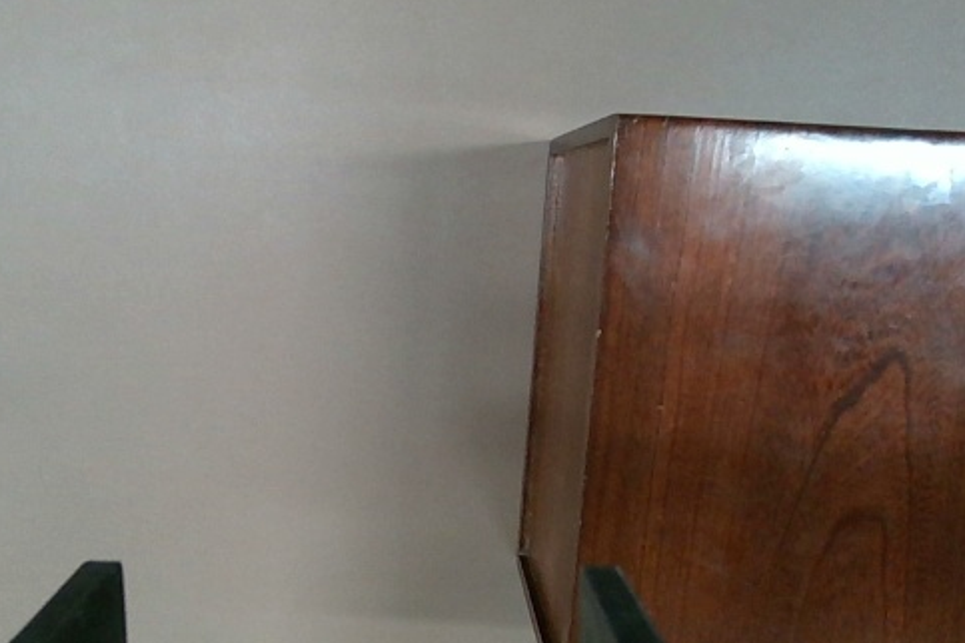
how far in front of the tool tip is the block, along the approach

24.5 cm

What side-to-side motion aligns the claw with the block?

right 21.2 cm

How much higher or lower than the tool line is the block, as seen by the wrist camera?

up 0.6 cm

